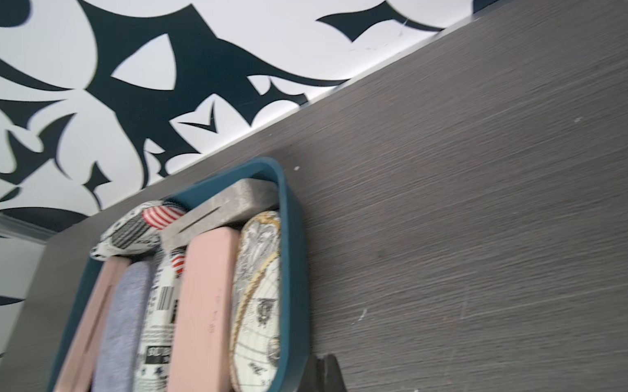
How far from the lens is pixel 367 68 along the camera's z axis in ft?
1.45

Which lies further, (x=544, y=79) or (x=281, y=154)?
(x=281, y=154)

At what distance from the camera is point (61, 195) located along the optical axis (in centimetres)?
63.3

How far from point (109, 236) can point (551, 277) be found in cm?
49.1

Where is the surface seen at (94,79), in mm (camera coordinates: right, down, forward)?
(-329, -163, 436)

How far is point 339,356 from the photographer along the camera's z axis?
0.855ft

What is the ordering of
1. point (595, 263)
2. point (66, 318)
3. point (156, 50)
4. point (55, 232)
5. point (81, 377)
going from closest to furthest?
point (595, 263), point (81, 377), point (156, 50), point (66, 318), point (55, 232)

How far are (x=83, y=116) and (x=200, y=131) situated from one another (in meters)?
0.18

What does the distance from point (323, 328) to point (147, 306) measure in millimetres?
206

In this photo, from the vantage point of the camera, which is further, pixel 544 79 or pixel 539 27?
pixel 539 27

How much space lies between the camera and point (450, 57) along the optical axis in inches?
14.33

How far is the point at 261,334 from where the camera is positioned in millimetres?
230

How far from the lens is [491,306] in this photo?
22.0 centimetres

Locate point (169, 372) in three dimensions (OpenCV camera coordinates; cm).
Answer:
(-14.1, 16.1, 26.6)

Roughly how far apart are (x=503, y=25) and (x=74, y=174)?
2.570 ft

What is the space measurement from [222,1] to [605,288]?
475mm

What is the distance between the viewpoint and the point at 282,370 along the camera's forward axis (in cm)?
20.8

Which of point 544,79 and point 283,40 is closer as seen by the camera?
point 544,79

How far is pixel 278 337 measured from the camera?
227 millimetres

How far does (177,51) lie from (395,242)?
38.6cm

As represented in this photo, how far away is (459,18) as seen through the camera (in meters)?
0.40

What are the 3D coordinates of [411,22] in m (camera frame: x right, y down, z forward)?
(0.140, -0.229, 0.399)

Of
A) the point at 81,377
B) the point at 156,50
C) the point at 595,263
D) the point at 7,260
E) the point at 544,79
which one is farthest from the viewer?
the point at 7,260
